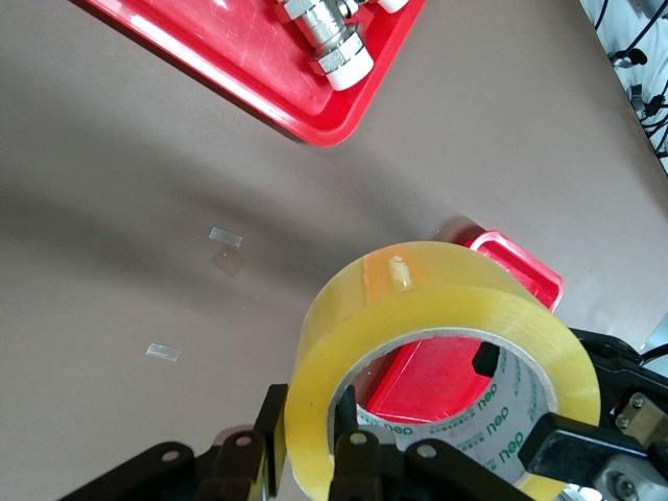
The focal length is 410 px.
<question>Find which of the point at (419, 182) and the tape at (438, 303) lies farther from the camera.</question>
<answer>The point at (419, 182)</answer>
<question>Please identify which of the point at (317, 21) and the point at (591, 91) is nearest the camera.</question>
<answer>The point at (317, 21)</answer>
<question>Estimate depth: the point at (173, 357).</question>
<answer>About 41.1 centimetres</answer>
